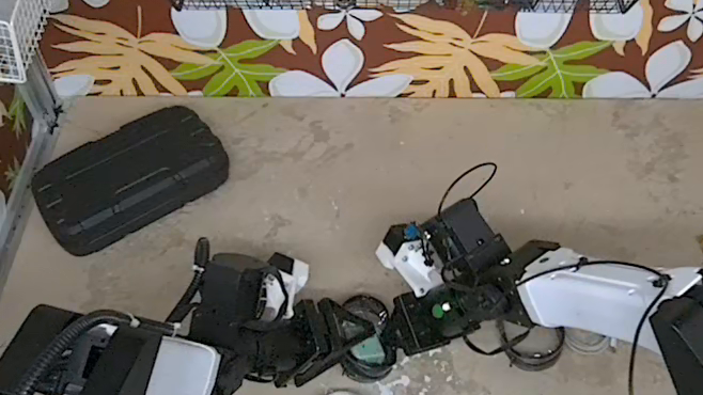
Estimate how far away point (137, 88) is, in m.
1.26
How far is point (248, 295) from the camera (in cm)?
80.6
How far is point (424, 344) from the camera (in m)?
0.86
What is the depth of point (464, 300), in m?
0.78
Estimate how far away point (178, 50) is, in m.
1.19
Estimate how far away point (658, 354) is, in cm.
56.3
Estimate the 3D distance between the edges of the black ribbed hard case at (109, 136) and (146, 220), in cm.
14.2
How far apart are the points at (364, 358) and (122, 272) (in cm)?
35.6
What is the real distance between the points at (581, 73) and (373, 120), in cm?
33.7
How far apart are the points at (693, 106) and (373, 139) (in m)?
0.52
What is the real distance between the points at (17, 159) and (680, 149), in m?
1.01
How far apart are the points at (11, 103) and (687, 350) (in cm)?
103.8
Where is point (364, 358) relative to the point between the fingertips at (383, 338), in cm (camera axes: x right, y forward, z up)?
-2.2, -3.3, -1.6
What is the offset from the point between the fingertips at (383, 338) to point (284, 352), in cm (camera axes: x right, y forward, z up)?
-10.7, -10.9, 0.7
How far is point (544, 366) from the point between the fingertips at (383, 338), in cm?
19.8
